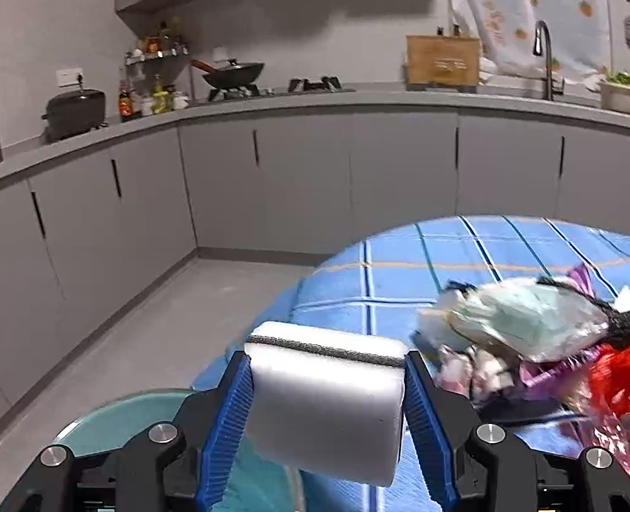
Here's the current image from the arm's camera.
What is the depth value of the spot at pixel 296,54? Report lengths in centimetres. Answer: 189.0 cm.
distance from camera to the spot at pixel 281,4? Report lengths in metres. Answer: 1.793 m.
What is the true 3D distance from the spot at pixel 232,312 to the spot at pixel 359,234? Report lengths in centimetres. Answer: 62.6 cm.
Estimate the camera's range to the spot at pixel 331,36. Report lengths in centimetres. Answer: 180.2 cm.
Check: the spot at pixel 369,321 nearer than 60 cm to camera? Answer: Yes.
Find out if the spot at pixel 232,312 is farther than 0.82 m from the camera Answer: Yes.
